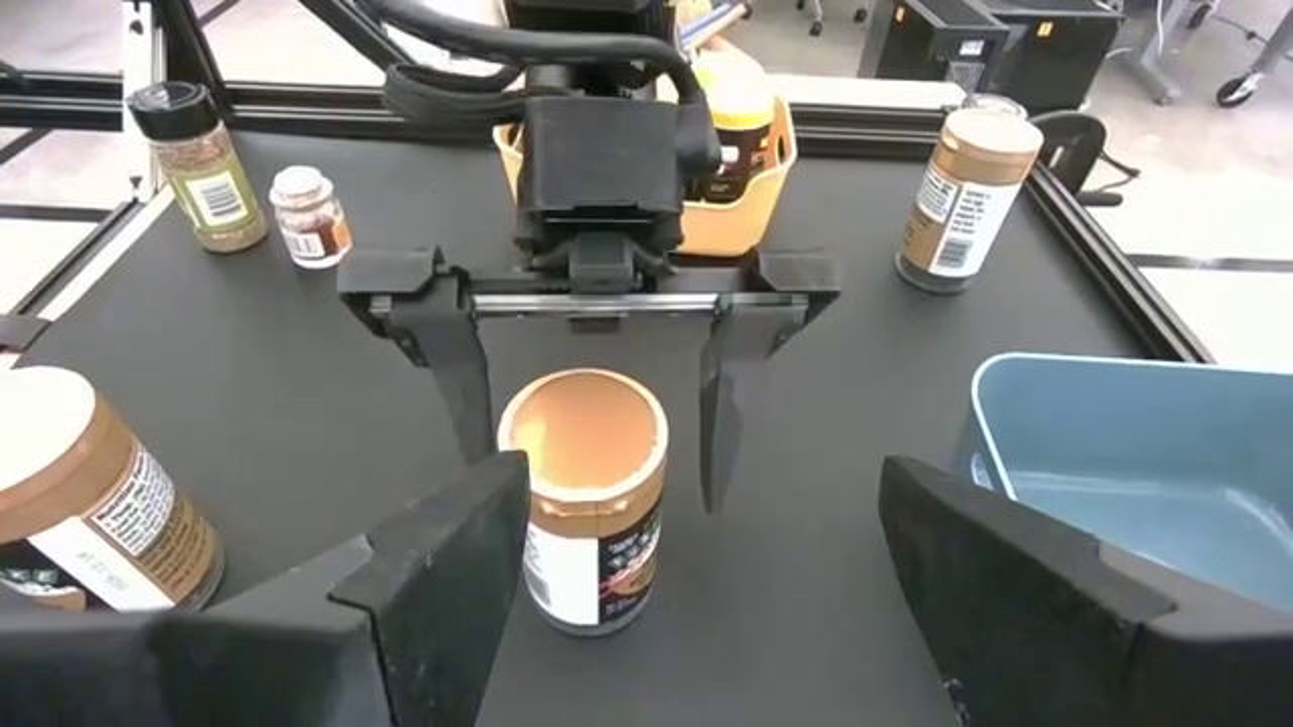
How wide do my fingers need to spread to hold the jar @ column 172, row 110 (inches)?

Close to 1.7 in.

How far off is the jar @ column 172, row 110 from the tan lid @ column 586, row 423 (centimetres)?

About 35.7 cm, straight-line.

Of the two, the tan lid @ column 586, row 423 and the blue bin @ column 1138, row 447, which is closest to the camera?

That would be the tan lid.

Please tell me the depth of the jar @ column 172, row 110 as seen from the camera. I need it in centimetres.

The jar @ column 172, row 110 sits about 39.1 cm away.

